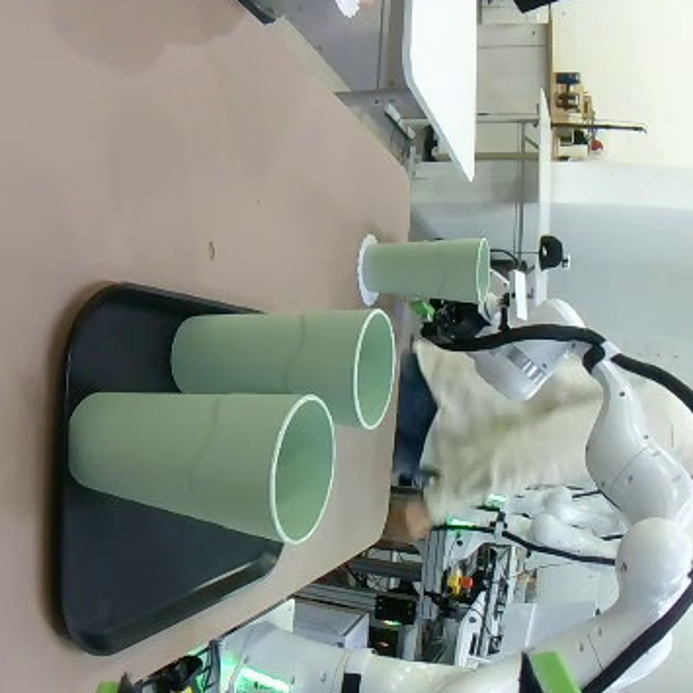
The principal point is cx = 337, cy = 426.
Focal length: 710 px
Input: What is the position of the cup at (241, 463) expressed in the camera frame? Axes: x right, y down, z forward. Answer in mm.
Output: (-50, 21, 373)
